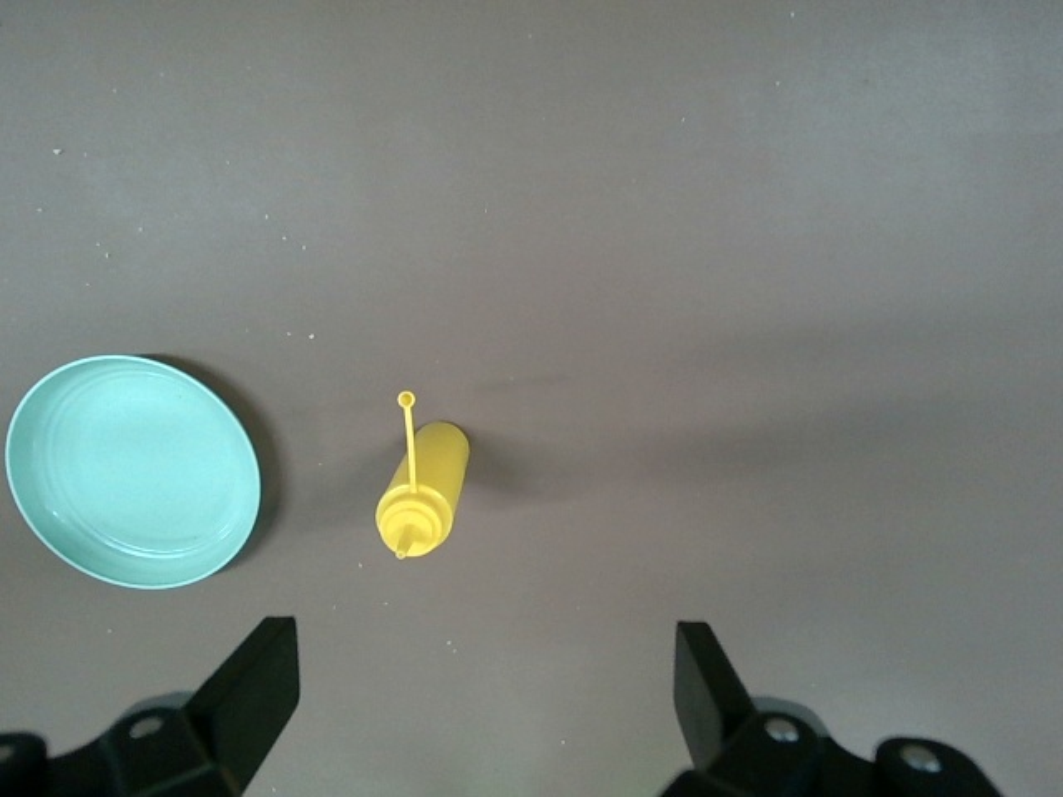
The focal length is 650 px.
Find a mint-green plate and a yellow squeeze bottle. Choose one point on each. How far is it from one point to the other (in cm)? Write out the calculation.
Mint-green plate: pixel (130, 464), depth ≈ 52.6 cm
Yellow squeeze bottle: pixel (419, 505), depth ≈ 38.7 cm
Offset across the image ≈ 26.5 cm
Depth offset = 52.6 - 38.7 = 13.9 cm
Distance = √(offset across the image² + depth offset²) = √(26.5² + 13.9²) = 29.9 cm
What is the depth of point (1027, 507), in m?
0.551
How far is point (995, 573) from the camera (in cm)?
56.6
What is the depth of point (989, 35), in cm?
46.2
